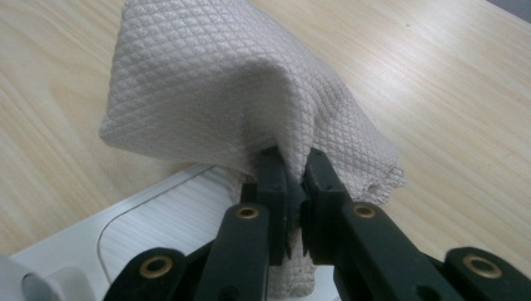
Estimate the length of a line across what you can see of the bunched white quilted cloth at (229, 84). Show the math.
True size ≈ 9.2 cm
Edge pixels: (112, 61), (361, 112)
Apparent size = √((361 - 112)² + (112 - 61)²) = 254 px
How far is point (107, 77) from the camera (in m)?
0.167
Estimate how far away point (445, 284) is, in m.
0.046
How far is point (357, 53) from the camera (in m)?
0.210
